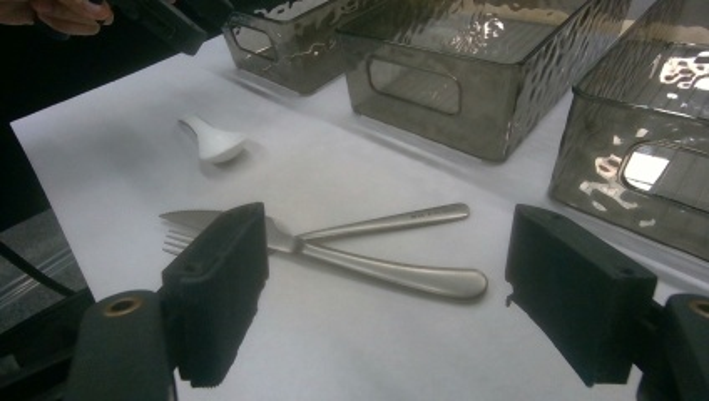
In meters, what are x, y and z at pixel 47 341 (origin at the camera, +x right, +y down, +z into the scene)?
(-0.261, 0.121, 0.308)

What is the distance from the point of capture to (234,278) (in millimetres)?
77

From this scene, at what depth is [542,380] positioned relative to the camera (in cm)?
16.1

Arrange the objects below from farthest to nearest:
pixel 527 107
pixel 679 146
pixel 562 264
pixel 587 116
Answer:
pixel 527 107 → pixel 587 116 → pixel 679 146 → pixel 562 264

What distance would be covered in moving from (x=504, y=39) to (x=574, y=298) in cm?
39.8

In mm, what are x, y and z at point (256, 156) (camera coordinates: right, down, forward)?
(-85, -39, 317)

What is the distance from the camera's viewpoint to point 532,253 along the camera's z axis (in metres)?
0.089

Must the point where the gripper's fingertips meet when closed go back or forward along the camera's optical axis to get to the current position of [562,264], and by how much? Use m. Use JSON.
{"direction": "back", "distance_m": 0.034}

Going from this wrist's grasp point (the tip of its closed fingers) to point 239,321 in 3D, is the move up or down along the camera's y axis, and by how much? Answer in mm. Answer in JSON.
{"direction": "down", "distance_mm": 21}

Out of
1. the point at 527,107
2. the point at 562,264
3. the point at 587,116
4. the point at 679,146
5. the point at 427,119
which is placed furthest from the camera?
the point at 427,119

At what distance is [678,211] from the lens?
0.180 metres

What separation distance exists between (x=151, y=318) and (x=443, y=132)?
24.8cm

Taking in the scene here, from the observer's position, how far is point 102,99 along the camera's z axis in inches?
17.72

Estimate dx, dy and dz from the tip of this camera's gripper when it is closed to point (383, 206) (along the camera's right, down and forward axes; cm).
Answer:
(1.2, -0.3, 14.0)

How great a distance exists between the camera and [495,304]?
0.189 meters

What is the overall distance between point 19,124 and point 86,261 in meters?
0.307

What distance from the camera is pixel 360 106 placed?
328 millimetres

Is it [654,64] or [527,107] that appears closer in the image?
[527,107]

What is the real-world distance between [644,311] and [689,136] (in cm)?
14.0

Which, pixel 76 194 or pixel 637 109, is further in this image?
pixel 76 194

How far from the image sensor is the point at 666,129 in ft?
0.533

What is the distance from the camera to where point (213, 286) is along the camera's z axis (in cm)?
6.7

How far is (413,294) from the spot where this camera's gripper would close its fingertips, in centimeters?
10.2

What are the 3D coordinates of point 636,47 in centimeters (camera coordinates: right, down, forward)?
(19.3, -10.4, 24.6)

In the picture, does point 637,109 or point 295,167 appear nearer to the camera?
point 637,109

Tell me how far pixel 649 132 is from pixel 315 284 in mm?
186

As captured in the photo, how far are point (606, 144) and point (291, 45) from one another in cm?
27.3
